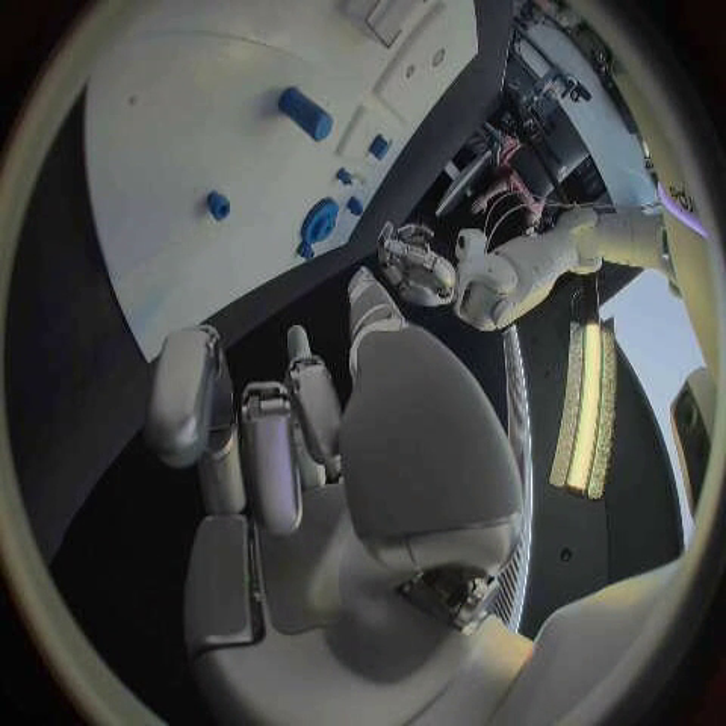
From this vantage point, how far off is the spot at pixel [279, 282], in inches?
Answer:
Approx. 12.1 inches
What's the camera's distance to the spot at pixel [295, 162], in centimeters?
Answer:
Approx. 14.3 centimeters
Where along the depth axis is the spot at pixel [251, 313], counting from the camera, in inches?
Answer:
Approx. 11.9 inches
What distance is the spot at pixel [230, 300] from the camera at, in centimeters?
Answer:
Approx. 21.7 centimeters
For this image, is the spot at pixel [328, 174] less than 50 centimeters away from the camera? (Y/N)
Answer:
Y
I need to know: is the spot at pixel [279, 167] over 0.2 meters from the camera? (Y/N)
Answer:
N
